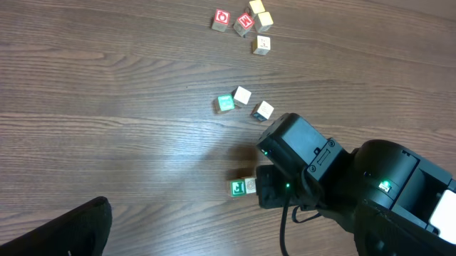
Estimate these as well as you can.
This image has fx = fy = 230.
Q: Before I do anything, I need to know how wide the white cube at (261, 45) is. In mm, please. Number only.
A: 39
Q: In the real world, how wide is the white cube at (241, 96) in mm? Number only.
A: 37
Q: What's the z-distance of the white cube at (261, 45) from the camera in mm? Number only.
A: 505
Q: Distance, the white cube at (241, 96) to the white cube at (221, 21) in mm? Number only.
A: 165
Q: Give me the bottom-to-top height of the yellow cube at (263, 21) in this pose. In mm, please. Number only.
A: 32
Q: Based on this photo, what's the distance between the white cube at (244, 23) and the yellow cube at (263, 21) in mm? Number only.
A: 48
